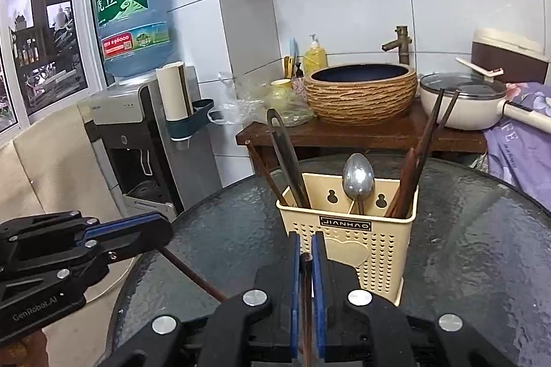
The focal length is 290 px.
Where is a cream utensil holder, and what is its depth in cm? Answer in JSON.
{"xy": [371, 242], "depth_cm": 28.7}
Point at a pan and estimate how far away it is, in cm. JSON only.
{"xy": [483, 104], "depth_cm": 68.4}
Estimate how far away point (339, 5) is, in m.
1.101
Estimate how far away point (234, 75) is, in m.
0.970
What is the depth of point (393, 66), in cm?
103.4
